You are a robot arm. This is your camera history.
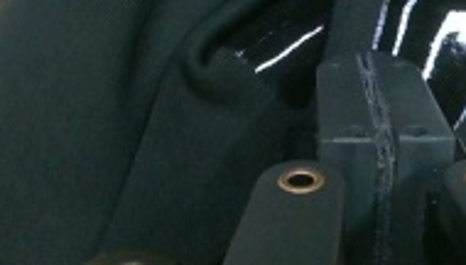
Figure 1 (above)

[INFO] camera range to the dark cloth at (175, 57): 0.134 meters
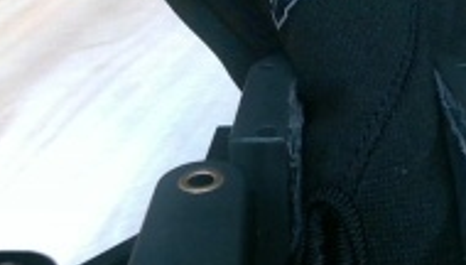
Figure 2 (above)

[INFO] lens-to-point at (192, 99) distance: 0.256 meters
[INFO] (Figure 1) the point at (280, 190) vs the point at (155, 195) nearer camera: the point at (280, 190)
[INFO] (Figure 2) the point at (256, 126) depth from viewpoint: 0.085 meters
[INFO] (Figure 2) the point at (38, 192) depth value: 0.240 meters
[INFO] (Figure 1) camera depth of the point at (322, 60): 0.127 meters
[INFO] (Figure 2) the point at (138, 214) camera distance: 0.234 meters
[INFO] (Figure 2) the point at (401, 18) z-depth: 0.101 meters
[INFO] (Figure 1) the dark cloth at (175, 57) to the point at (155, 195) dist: 0.033 meters
